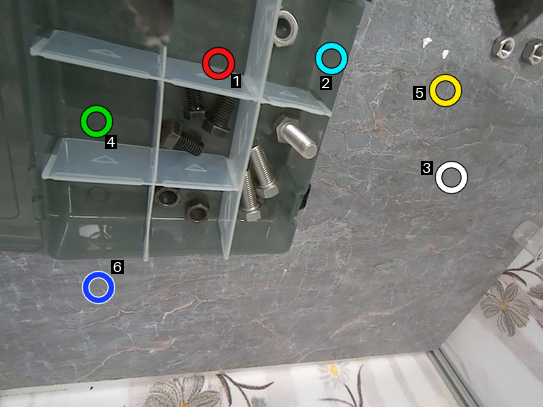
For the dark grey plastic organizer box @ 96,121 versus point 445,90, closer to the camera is the dark grey plastic organizer box @ 96,121.
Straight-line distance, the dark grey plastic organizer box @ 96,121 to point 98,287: 17.0 cm.
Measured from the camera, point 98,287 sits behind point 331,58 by 11.1 cm.
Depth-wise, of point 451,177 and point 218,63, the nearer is point 218,63.
